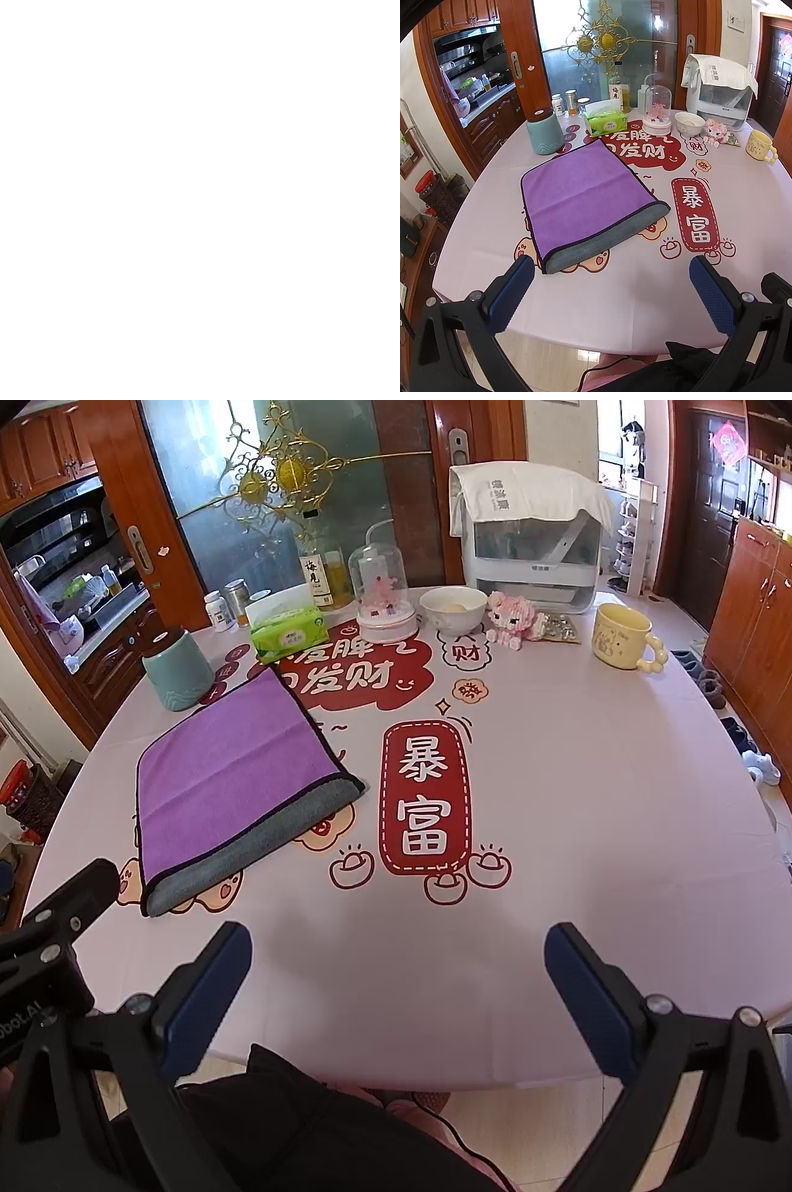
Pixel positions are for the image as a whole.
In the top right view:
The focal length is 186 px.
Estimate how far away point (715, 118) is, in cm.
59.0
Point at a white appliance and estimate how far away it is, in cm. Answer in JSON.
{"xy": [722, 93], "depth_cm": 51.6}
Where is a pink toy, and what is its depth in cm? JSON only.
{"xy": [716, 132], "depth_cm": 52.5}
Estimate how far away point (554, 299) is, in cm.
30.2
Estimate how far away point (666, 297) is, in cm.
29.2
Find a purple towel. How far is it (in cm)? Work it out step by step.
Location: (581, 192)
Opposite edges: (529, 230), (636, 175)
Size in pixels = sqrt((636 - 529)^2 + (230 - 175)^2) = 120 px
Actual size: about 29.9 cm
Depth = focal length * actual size / size in pixels = 186 * 29.9 / 120 = 46.3 cm
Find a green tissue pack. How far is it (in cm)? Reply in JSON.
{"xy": [606, 121], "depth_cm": 58.4}
